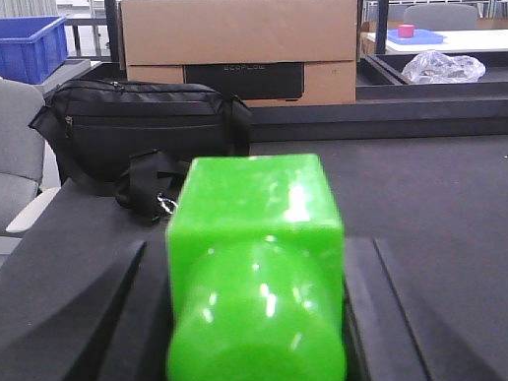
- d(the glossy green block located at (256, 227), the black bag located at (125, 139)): 731 mm
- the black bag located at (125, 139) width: 316 mm
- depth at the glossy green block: 84 mm
